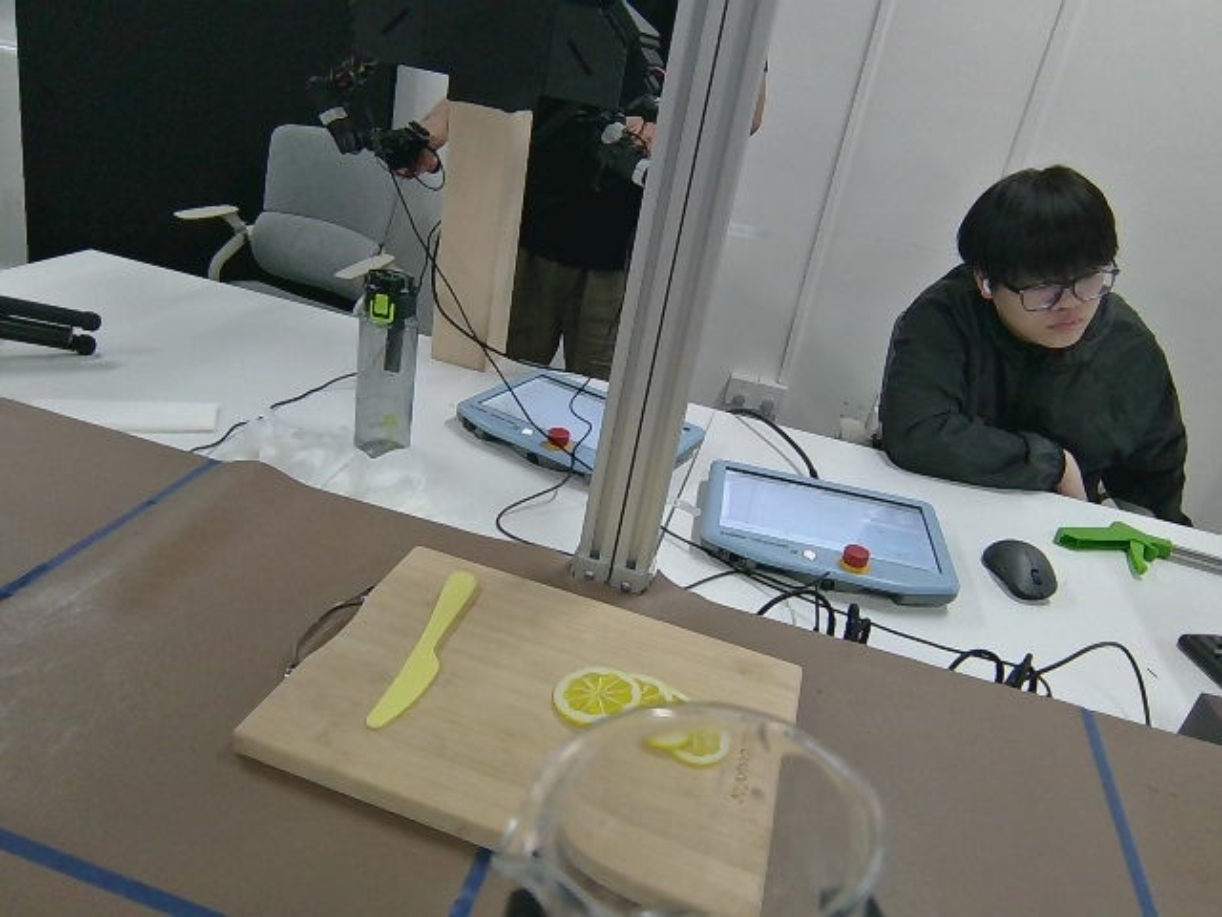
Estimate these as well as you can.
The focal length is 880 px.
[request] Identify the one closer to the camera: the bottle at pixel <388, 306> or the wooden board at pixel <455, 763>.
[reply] the wooden board
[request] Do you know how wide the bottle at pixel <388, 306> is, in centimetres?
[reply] about 6.7 centimetres
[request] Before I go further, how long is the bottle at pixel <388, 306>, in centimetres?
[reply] about 22.3 centimetres
